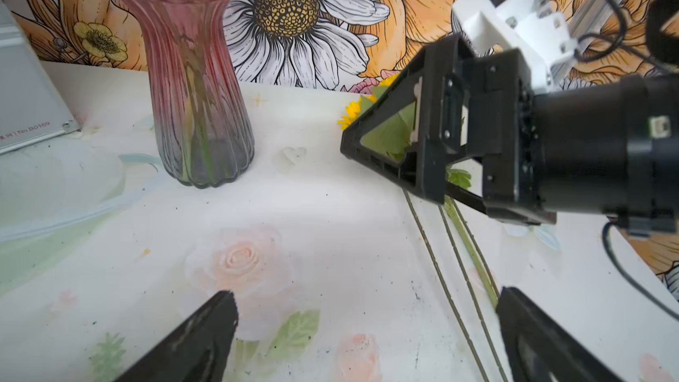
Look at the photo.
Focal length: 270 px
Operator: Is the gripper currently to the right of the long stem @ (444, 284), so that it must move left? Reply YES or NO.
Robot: NO
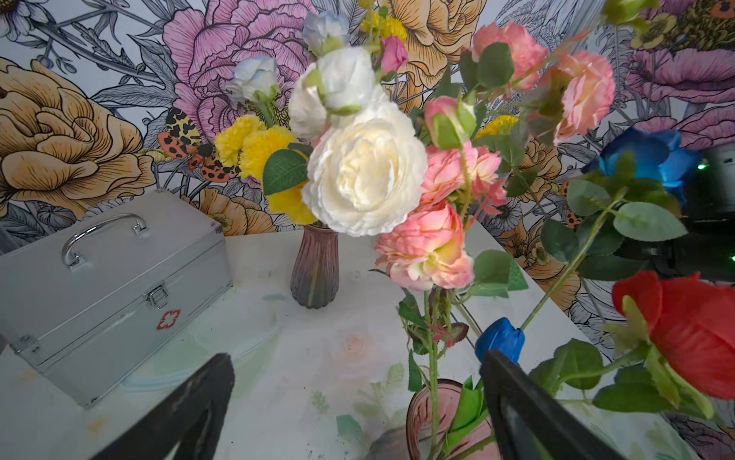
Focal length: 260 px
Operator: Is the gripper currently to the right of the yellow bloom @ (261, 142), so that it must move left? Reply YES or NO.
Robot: YES
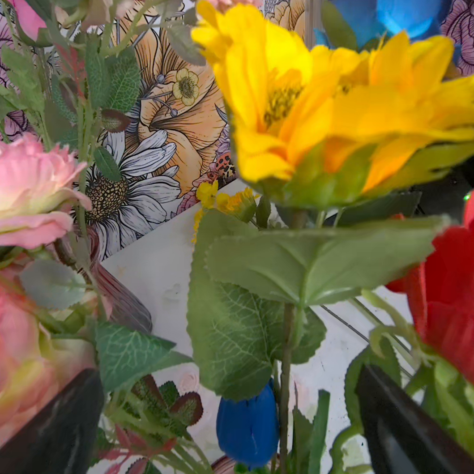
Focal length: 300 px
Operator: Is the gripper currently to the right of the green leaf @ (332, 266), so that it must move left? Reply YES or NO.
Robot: NO
